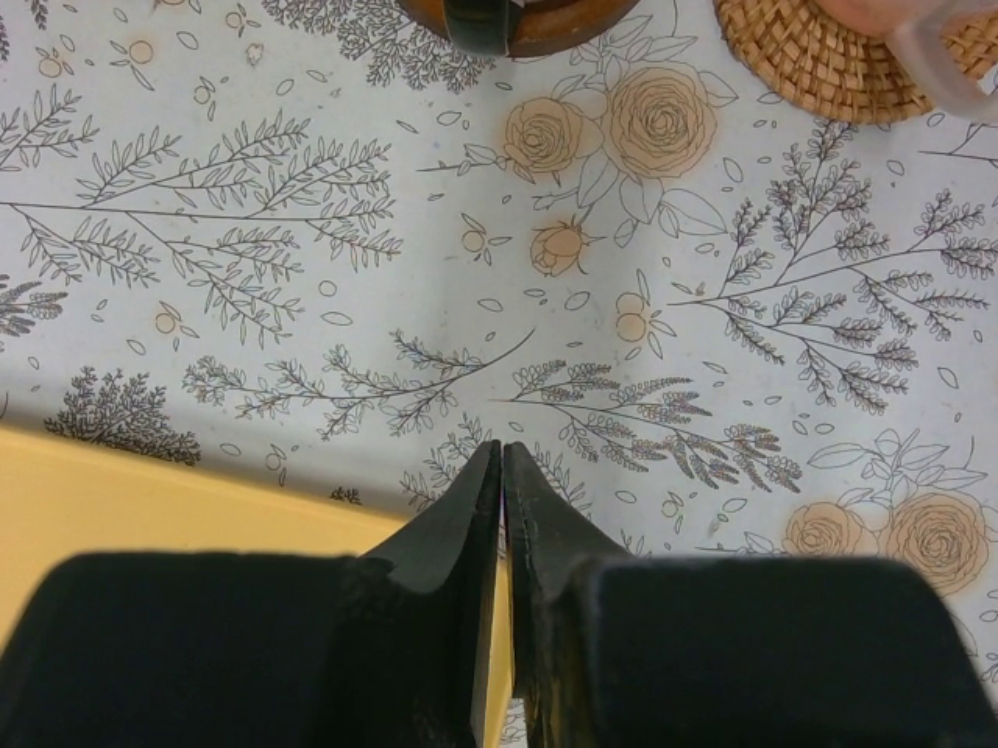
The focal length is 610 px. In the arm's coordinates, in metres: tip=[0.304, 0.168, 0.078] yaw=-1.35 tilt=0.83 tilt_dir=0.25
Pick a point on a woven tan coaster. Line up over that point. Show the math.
Woven tan coaster: at (839, 74)
Where the gripper would land: (511, 423)
Offset right in the picture ~ 0.112 m
Offset up in the picture ~ 0.120 m
Picture right, in the arm's axes = (cos(yaw), sin(yaw)) = (cos(-1.35), sin(-1.35)) = (0.219, -0.976)
Picture up, in the arm's axes = (-sin(yaw), cos(yaw)) = (0.976, 0.219)
Move = offset right * picture right + offset up * picture up = 0.112 * (0.219, -0.976) + 0.120 * (0.976, 0.219) = (0.142, -0.083) m
Goal = tip + move = (0.304, 0.168) + (0.142, -0.083) = (0.446, 0.085) m
Length of the move = sqrt(0.142**2 + (-0.083)**2) = 0.164 m
Lined up already (within 0.02 m)? 0.164 >= 0.02, so no
